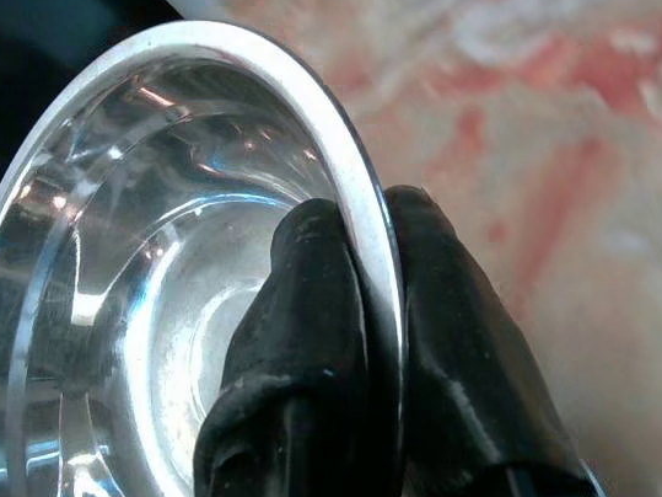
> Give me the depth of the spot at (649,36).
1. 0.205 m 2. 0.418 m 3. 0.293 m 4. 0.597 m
1.
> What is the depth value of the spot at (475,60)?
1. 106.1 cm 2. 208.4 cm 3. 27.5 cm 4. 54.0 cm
3.
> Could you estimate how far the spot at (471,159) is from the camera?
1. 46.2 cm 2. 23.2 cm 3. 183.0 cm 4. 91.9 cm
2.
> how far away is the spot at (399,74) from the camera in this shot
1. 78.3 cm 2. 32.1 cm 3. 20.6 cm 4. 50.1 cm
2.
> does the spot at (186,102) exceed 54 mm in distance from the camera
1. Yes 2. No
1.
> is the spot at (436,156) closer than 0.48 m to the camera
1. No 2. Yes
2.
